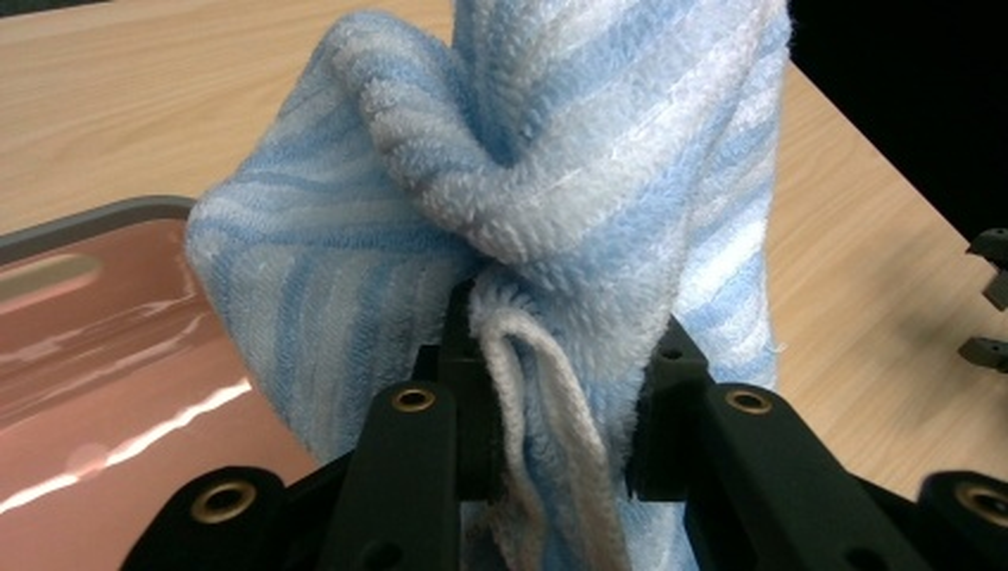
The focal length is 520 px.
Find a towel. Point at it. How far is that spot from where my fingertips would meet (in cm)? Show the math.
Where the fingertips would meet: pixel (550, 315), depth ≈ 11.2 cm
Towel: pixel (536, 215), depth ≈ 7.2 cm
Forward = object depth - fingertip depth = 7.2 - 11.2 = -4.0 cm
Right of the fingertips ≈ -0.6 cm
Down from the fingertips ≈ -1.6 cm
Distance = √(forward² + right² + down²) = √((-4.0)² + (-0.6)² + (-1.6)²) = 4.3 cm
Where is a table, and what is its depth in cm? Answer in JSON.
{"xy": [179, 96], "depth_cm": 32.7}
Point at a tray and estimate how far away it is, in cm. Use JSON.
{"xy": [108, 346], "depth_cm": 25.3}
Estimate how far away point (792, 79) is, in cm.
51.3
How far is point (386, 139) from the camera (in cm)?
8.7
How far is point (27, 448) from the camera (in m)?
0.229
